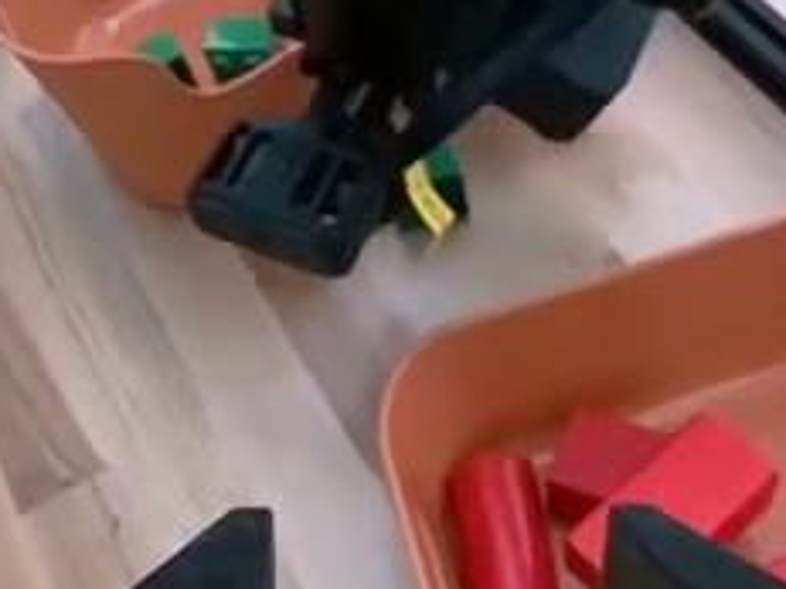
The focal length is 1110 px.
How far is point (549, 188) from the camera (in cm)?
46.8
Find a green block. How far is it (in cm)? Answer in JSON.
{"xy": [236, 39], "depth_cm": 50.6}
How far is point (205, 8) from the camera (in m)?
0.560
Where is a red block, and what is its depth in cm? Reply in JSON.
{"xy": [607, 447], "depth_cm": 37.1}
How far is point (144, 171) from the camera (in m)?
0.472
